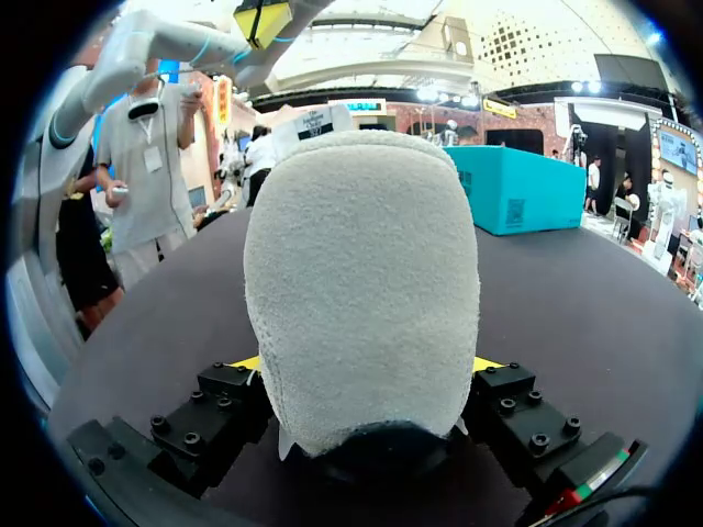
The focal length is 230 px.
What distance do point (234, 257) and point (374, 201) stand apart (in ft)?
1.147

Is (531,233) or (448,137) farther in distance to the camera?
(448,137)

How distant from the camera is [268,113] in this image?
16.976 ft

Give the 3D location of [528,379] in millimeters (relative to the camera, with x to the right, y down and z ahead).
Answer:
(58, 39, 62)

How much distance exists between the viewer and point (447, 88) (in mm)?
4537

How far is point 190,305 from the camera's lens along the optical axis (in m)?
0.208

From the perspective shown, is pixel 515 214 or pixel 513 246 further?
pixel 515 214

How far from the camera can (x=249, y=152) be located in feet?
7.051

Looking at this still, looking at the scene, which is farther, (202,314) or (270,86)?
(270,86)

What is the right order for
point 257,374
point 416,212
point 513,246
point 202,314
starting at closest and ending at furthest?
point 416,212 → point 257,374 → point 202,314 → point 513,246

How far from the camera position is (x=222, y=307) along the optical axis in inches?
8.00

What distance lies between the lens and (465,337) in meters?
0.055

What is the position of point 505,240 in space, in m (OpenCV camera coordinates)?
(0.212, -0.044, 0.307)

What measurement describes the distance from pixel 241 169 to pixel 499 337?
397.2 centimetres

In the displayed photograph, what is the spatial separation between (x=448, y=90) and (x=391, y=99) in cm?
161.9

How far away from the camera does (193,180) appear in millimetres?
2898

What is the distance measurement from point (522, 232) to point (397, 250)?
1.263 ft

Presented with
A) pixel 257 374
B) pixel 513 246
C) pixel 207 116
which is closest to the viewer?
pixel 257 374

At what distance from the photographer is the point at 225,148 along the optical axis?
3207mm

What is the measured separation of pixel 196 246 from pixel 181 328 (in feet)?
1.083

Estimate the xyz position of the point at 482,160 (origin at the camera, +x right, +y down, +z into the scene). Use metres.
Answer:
(0.187, -0.177, 0.311)

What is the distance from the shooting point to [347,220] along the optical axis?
0.051 m

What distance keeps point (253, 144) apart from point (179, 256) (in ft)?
8.024
